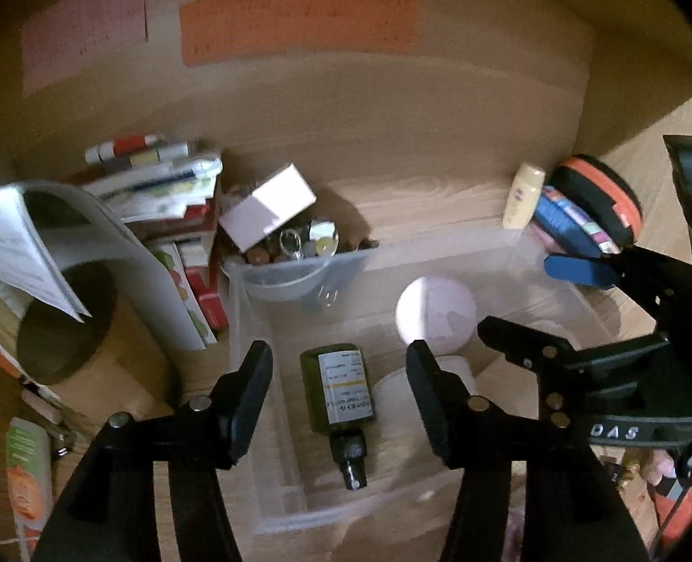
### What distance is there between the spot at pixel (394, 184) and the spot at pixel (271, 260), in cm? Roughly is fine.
16 centimetres.

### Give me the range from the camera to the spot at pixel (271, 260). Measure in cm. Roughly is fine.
22 centimetres.

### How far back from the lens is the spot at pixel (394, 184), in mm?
301 millimetres.

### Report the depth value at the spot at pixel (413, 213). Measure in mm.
335 millimetres.

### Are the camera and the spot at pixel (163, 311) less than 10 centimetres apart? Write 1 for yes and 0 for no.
0

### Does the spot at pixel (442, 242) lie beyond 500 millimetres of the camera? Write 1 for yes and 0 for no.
0

